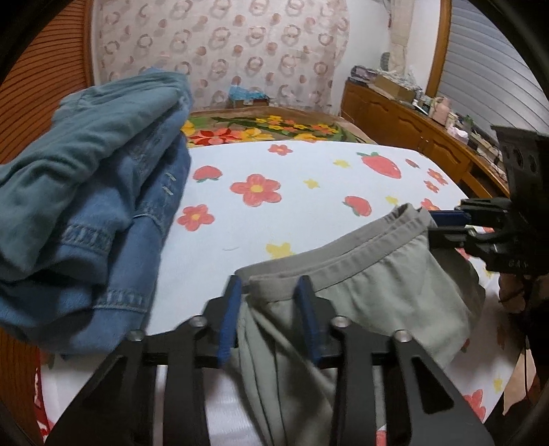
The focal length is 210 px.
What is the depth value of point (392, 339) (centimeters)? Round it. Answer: Estimated at 6 cm.
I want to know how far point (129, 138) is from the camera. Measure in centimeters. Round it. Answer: Roughly 10 cm.
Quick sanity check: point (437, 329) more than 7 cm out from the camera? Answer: yep
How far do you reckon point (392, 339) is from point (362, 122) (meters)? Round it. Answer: Roughly 2.05 m in a straight line.
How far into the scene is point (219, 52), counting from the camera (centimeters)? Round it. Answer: Roughly 126 cm from the viewpoint.
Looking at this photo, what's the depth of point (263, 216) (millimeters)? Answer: Maybe 195 mm.
